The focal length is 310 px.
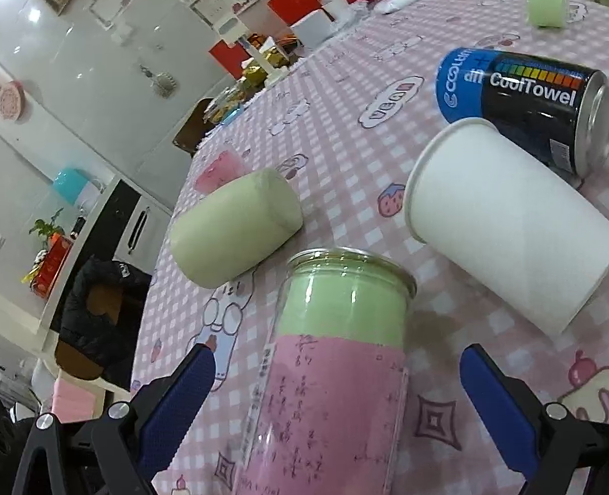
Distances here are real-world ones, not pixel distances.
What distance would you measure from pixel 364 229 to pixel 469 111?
0.112 meters

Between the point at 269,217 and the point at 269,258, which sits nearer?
the point at 269,217

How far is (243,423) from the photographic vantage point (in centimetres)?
19.3

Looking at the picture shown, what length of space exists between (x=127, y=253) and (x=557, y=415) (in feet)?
4.707

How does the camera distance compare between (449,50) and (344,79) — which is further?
(344,79)

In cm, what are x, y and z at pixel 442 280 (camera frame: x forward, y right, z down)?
(15.9, 7.6, 1.8)

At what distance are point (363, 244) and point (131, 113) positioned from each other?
55.89 inches

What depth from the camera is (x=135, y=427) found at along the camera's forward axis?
0.065 meters

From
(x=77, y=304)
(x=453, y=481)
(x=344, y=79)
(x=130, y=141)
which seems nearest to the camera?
(x=453, y=481)

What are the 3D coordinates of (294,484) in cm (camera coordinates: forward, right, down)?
(8.3, -0.6, 8.1)

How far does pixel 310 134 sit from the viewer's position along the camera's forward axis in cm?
37.6

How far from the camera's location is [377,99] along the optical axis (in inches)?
12.65

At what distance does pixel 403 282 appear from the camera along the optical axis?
13.4 centimetres

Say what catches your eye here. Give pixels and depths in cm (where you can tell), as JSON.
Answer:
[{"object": "small green cup", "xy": [545, 3]}, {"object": "white paper cup", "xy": [513, 223], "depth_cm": 9.1}]

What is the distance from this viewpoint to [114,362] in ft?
2.719

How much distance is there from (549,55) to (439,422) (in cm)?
33.0

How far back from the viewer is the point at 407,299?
0.136 m

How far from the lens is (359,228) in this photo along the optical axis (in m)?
0.226
